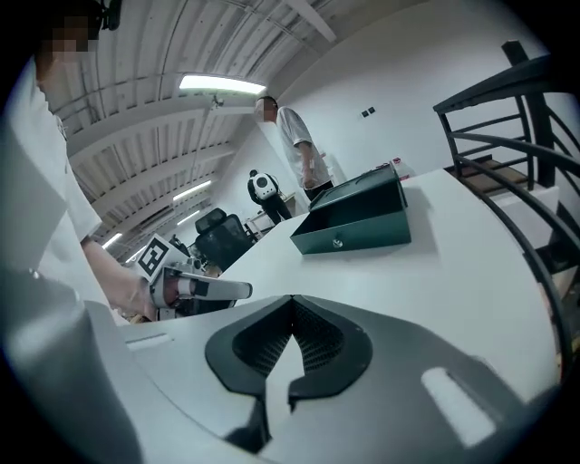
Going straight from the box at x=359, y=222 to the spot at x=199, y=241 covers 1.38 meters.
The estimated depth of the box at x=359, y=222 from the camera is 0.21 meters.
The spot at x=375, y=112 is at a depth of 1.50 meters.
The depth offset of the spot at x=199, y=241 relative to the spot at x=336, y=256 is 0.91 meters.
Along the camera's viewing axis, the spot at x=364, y=163 is 2.04 meters out.
